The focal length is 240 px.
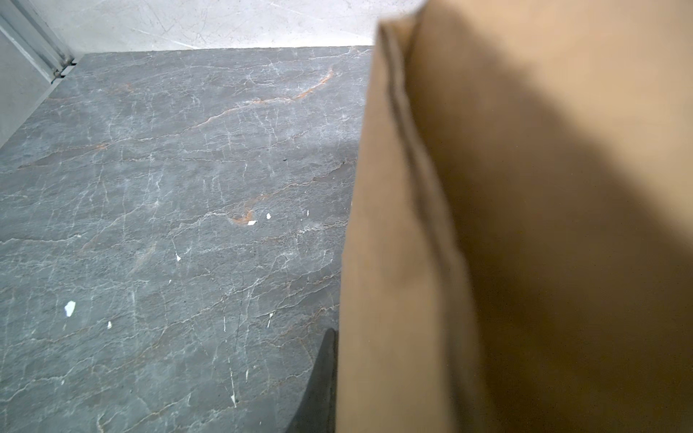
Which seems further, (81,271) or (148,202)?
(148,202)

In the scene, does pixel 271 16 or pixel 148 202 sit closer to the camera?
pixel 148 202

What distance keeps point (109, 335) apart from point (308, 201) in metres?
0.16

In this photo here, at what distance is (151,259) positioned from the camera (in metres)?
0.19

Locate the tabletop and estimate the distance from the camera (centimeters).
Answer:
(169, 207), 21.1 centimeters

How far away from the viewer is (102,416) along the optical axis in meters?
0.14

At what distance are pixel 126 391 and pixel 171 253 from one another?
8.2cm

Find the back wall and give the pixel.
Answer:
(225,19)

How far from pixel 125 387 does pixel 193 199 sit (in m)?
0.13

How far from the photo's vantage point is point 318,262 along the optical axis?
0.19m

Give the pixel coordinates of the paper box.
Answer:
(544, 225)

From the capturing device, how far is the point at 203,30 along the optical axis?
0.35 meters

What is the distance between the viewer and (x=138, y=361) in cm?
15.3

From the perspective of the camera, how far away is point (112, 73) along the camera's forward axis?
0.31 m

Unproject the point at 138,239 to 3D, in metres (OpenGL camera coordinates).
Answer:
(-0.166, -0.026, -0.195)

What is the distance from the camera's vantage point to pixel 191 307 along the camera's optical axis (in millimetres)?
169

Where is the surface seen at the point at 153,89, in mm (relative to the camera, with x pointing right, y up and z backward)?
(-236, 133, -297)

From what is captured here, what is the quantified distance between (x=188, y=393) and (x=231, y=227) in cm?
10.4

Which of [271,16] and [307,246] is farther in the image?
[271,16]

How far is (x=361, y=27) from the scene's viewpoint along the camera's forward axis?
36.5 cm
